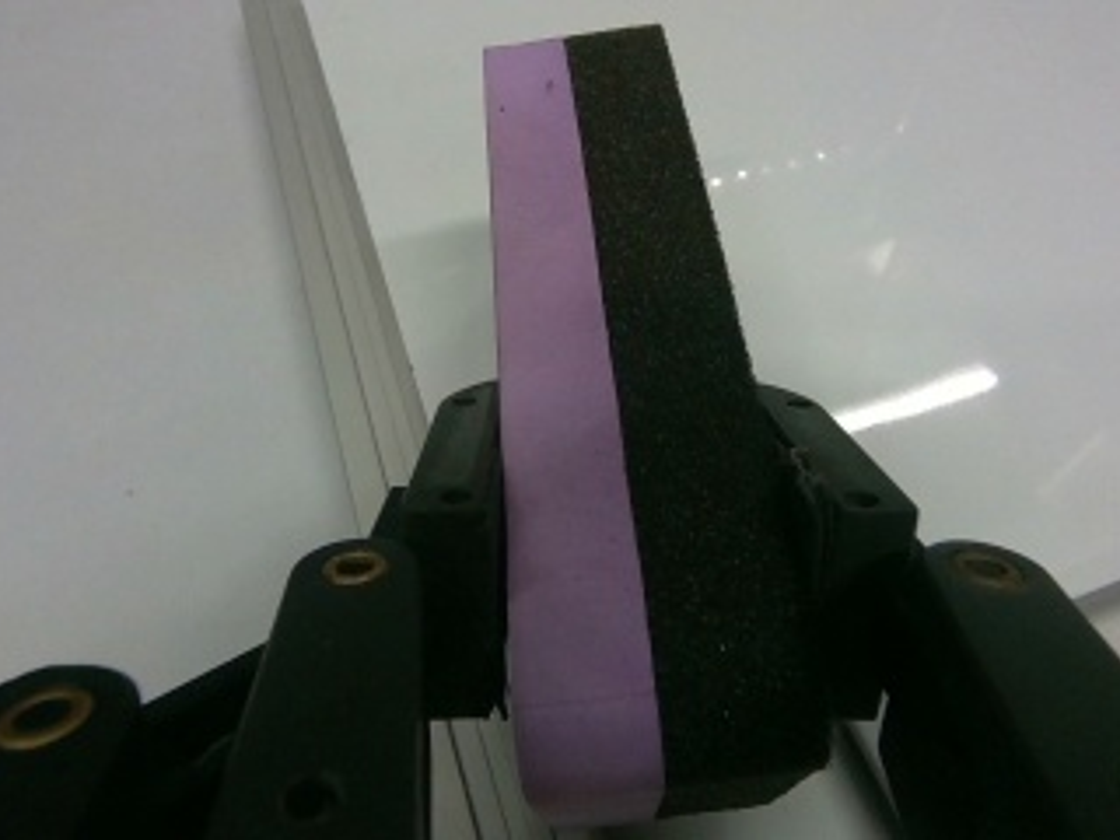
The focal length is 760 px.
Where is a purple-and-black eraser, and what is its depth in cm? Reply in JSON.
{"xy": [663, 666], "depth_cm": 7.6}
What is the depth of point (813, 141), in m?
0.180
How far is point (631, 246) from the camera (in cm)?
10.0
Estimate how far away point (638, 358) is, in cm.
9.3
